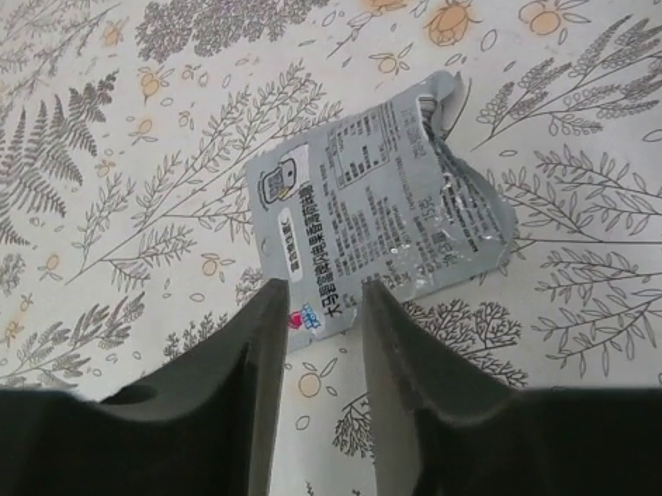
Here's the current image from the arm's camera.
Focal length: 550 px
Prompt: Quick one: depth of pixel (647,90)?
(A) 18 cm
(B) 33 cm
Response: A

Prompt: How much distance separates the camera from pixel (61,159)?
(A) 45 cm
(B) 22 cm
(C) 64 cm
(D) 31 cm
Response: D

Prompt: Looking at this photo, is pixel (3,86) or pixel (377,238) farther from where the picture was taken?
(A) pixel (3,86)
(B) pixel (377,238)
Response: A

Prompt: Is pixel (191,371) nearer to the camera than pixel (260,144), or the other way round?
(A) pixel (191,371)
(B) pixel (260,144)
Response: A

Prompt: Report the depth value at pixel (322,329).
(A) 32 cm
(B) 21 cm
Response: B

